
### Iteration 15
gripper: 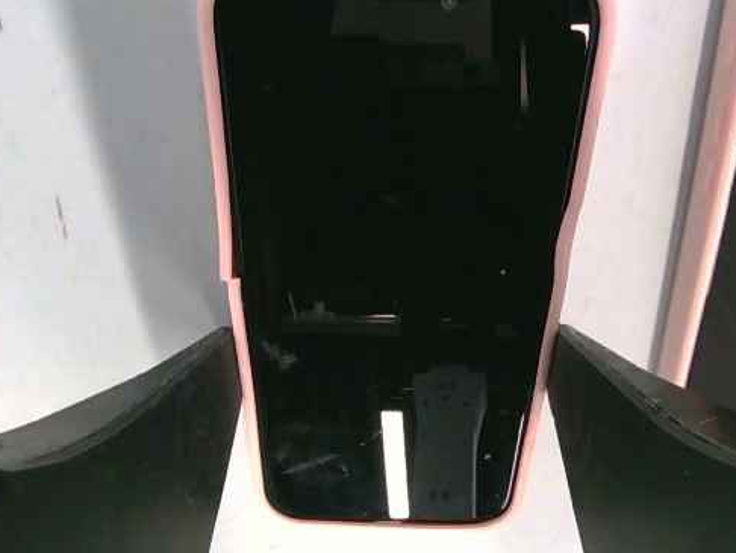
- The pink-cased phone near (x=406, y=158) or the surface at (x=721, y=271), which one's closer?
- The pink-cased phone near (x=406, y=158).
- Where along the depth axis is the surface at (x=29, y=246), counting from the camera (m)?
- Approx. 0.136 m.
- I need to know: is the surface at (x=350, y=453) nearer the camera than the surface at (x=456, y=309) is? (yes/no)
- No.

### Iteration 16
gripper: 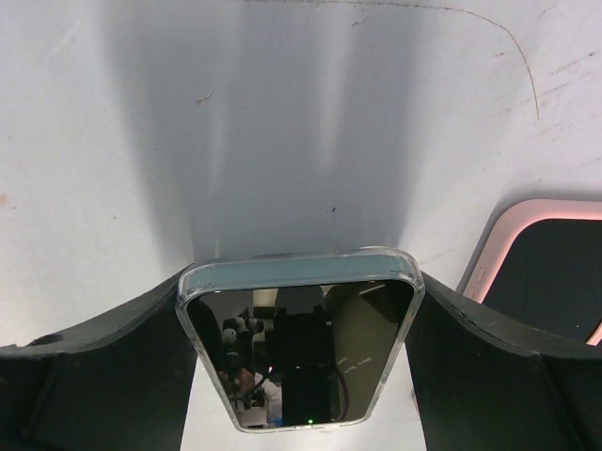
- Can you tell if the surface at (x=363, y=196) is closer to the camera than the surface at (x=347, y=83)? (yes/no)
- No.
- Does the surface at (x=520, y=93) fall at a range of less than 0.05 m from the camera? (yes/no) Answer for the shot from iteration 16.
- No.
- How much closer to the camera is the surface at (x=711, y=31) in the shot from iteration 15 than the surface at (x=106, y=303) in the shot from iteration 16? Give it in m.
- 0.040 m.
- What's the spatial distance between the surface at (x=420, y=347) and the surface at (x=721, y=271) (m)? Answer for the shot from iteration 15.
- Approx. 0.078 m.
